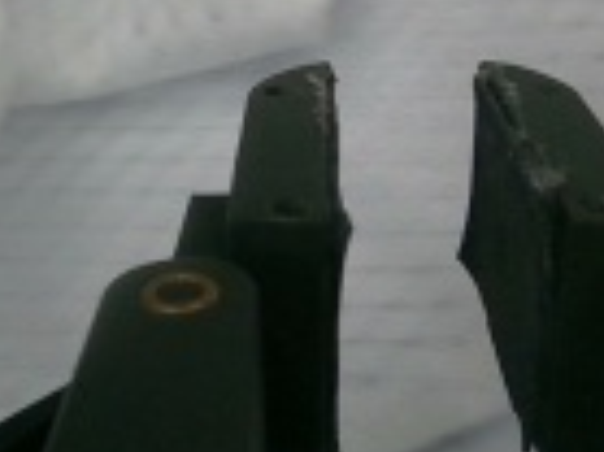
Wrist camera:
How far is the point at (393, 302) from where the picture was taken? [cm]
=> Roughly 14.4 cm.
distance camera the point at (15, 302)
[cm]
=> Roughly 13.9 cm.
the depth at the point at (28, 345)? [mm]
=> It's about 135 mm away.
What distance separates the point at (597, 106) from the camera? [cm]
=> Estimated at 14.6 cm.
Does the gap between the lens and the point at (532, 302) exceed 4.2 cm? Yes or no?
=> Yes.
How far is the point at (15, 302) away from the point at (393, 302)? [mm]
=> Close to 55 mm.
